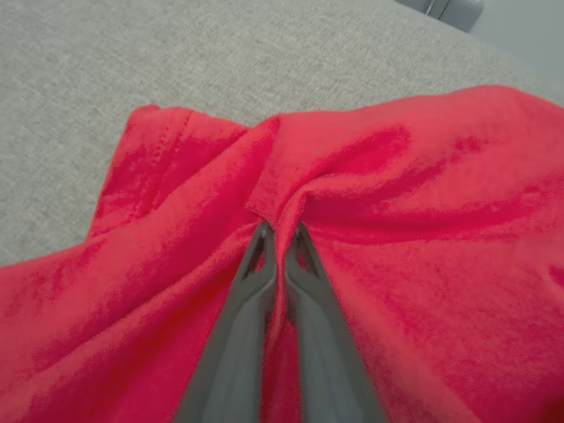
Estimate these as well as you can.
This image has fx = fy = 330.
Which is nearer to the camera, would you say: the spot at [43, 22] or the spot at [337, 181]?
the spot at [337, 181]
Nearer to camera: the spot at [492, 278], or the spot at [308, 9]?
the spot at [492, 278]
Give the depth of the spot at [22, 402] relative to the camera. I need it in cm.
8.3 cm
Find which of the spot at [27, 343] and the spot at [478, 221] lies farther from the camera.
the spot at [478, 221]
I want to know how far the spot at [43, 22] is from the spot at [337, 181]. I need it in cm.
17.6 cm
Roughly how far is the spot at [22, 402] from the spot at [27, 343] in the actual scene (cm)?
1.5 cm
